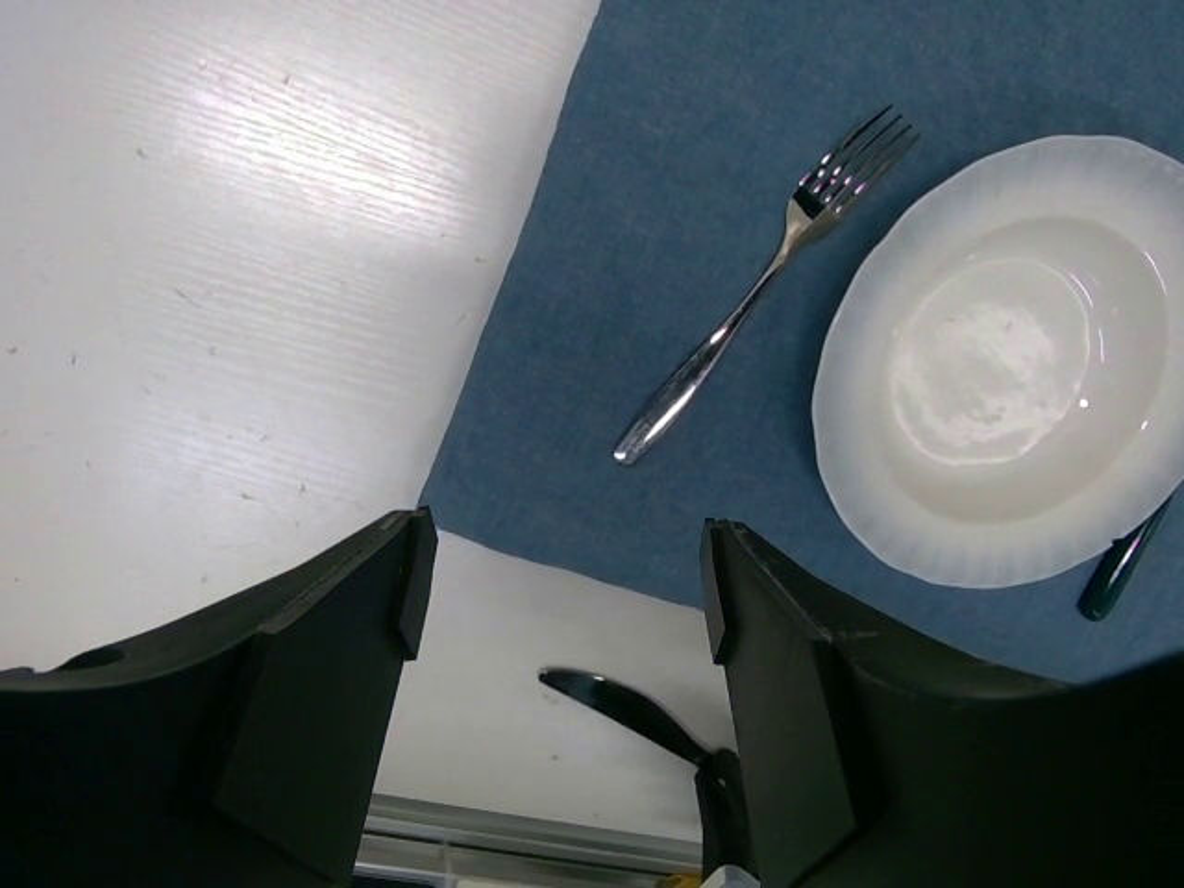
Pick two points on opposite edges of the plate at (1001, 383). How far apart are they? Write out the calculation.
Real span: about 20.2 cm
Edge pixels: (998, 154), (998, 585)
Apparent span = 585 - 154 = 431 px
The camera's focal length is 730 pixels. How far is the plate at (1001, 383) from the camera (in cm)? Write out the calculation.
Depth = focal length * real span / apparent span = 730 * 20.2 / 431 = 34.2 cm
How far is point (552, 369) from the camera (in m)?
0.330
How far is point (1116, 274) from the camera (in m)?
0.331
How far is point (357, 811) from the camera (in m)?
0.116
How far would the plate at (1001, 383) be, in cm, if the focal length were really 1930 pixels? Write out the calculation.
Depth = focal length * real span / apparent span = 1930 * 20.2 / 431 = 90.5 cm
